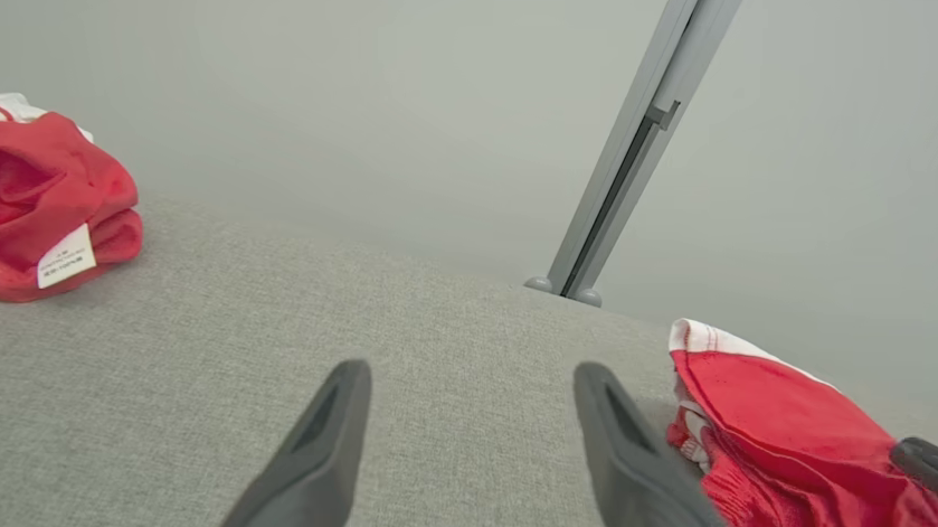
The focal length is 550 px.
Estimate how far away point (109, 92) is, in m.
0.597
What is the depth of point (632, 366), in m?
0.377
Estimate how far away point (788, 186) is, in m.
0.686
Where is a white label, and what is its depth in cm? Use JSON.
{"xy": [68, 260], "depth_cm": 24.9}
